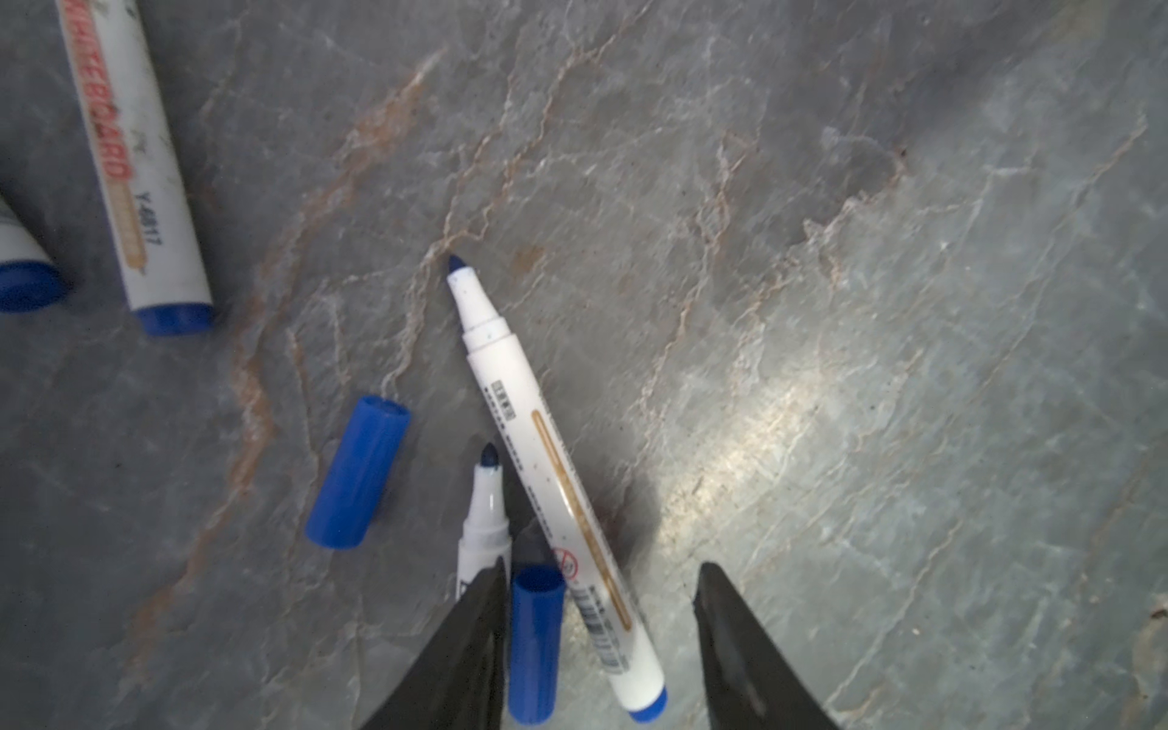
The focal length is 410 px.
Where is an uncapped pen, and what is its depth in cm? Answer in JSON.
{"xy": [555, 481], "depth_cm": 10.5}
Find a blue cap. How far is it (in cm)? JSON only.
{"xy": [536, 637], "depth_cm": 10.5}
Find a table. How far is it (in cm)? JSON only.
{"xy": [886, 317], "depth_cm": 12.2}
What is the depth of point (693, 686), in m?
0.123
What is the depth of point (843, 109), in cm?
11.8
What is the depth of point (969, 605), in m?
0.129
